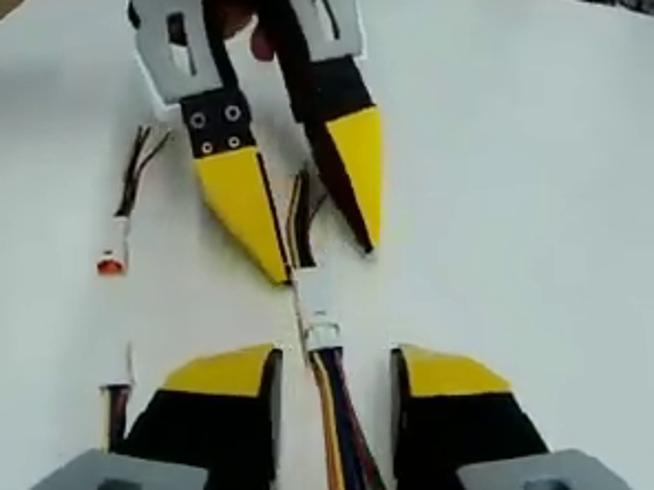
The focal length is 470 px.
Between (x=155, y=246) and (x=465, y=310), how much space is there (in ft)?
0.382

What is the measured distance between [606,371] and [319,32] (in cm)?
16.4

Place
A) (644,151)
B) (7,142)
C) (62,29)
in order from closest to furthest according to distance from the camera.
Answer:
(7,142) < (644,151) < (62,29)

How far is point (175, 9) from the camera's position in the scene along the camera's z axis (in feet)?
0.486

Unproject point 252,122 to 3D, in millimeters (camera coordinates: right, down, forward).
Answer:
(-40, -65, 243)

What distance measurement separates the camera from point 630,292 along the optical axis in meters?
0.170

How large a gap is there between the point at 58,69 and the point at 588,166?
1.177 ft

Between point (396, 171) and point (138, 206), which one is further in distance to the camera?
point (396, 171)

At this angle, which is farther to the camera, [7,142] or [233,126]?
[7,142]

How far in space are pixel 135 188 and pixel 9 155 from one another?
83mm

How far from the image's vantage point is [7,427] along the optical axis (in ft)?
0.355

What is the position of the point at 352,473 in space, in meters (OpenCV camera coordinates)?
(0.007, 0.061, 0.113)

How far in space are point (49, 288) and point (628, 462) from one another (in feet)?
0.669

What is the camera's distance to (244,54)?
0.315 meters

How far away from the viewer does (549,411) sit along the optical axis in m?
0.132

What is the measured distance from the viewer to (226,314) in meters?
0.152

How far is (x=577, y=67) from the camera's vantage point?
374 millimetres

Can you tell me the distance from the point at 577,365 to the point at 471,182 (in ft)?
0.353

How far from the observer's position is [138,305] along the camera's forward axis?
0.150 meters

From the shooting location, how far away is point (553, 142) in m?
0.258

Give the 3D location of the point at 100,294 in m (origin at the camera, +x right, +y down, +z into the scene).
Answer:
(-0.079, 0.020, 0.151)

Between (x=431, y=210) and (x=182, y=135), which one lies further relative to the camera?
(x=182, y=135)

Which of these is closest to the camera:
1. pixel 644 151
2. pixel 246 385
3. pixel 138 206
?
pixel 246 385
